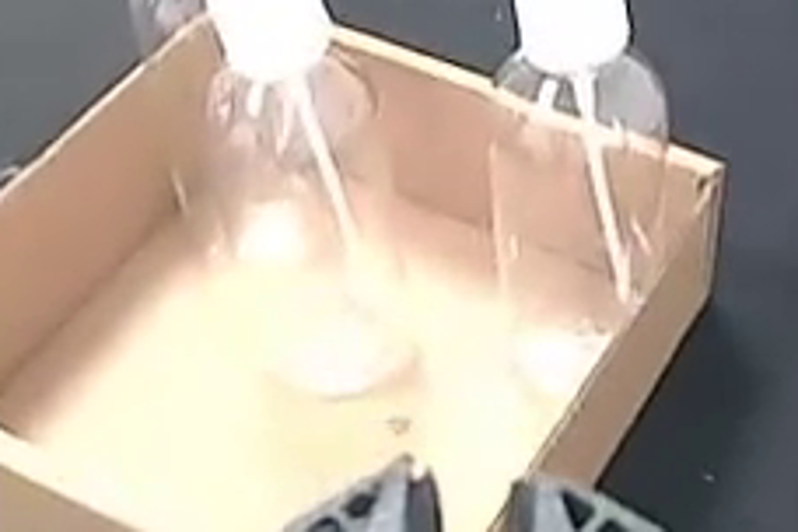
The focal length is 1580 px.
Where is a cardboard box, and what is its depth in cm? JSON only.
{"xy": [61, 390], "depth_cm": 38.8}
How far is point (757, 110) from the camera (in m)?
0.437
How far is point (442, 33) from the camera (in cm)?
46.8
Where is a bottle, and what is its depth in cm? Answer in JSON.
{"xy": [575, 166], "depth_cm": 33.5}
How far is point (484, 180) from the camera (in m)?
0.405
